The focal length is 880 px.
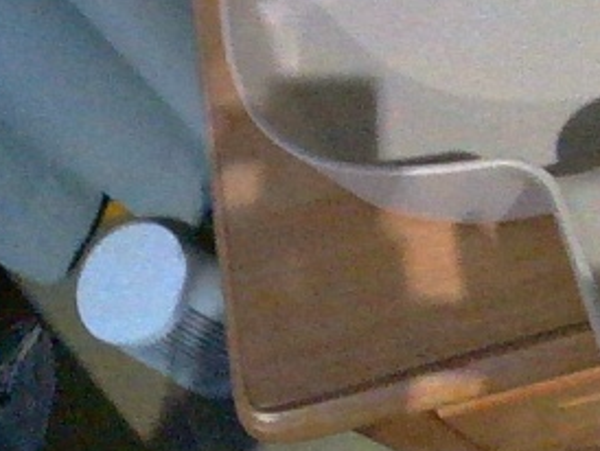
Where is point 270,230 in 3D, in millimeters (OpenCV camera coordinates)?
(-12, 2, 360)

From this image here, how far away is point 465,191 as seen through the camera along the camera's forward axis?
28.4 centimetres

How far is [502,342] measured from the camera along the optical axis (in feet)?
1.005

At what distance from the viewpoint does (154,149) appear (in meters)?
0.789

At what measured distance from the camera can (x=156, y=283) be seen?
0.778m

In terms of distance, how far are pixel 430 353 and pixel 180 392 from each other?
2.248 ft

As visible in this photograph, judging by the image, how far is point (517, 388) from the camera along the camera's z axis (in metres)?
0.314

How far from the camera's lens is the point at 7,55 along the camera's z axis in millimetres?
633

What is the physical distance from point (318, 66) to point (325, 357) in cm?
12.3

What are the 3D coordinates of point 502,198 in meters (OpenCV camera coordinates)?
(0.067, -0.009, 0.289)

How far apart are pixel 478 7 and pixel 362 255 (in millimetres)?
116

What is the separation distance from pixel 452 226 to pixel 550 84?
2.71 inches

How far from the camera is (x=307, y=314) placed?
33.9cm

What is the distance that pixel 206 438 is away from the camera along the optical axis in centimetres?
93.0

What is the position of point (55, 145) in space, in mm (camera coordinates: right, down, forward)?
(-205, -68, 737)

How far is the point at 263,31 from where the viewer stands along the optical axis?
15.19 inches

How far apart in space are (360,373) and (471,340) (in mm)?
43

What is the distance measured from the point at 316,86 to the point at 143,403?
686 mm
